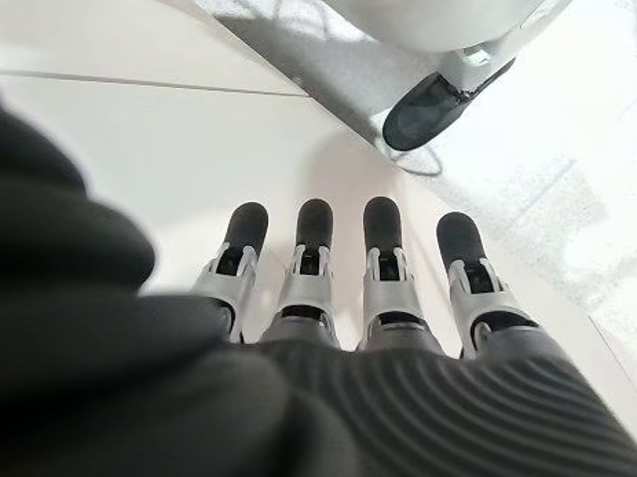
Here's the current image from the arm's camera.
Q1. What is the depth value of the point at (x=479, y=182) (inches)? Answer in JSON.
A1. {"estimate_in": 21.3}

Q2. What is the depth value of the point at (x=450, y=165) (inches)? Answer in JSON.
A2. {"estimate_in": 21.4}

Q3. What is the depth value of the point at (x=295, y=55) (inches)? Answer in JSON.
A3. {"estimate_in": 21.3}

Q4. What is the depth value of the point at (x=621, y=11) (inches)? Answer in JSON.
A4. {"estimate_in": 17.6}

